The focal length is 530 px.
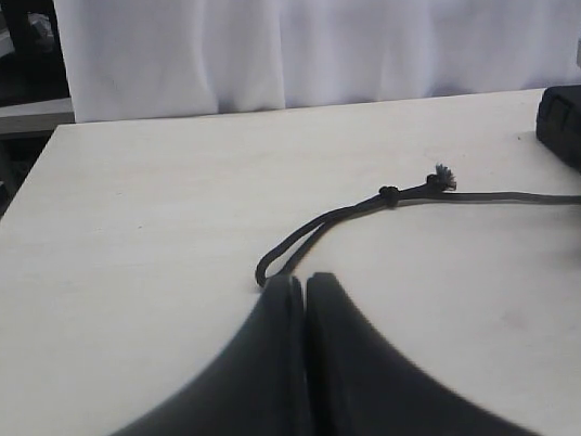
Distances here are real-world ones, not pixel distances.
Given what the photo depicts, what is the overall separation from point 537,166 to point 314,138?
0.235 meters

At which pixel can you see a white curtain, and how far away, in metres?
(334, 24), 0.626 metres

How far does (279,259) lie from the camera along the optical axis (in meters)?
0.434

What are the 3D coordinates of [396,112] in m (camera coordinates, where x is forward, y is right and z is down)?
(0.657, 0.132, -0.132)

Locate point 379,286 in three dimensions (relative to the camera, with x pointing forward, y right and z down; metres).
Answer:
(0.403, 0.067, 0.052)

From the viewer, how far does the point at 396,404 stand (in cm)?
6.6

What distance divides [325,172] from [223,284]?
0.184 meters

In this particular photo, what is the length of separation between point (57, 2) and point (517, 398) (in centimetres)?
57.9

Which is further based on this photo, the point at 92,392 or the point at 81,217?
the point at 81,217

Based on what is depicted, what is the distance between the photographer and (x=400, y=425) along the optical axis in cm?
6.0

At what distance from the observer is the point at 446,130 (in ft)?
1.998

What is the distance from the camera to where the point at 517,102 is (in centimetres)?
66.1

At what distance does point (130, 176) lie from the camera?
1.824 ft

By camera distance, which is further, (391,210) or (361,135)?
(361,135)

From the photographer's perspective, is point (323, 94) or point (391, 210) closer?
point (391, 210)

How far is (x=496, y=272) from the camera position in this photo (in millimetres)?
410

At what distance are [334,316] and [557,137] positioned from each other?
51.5 centimetres

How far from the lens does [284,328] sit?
0.090 metres
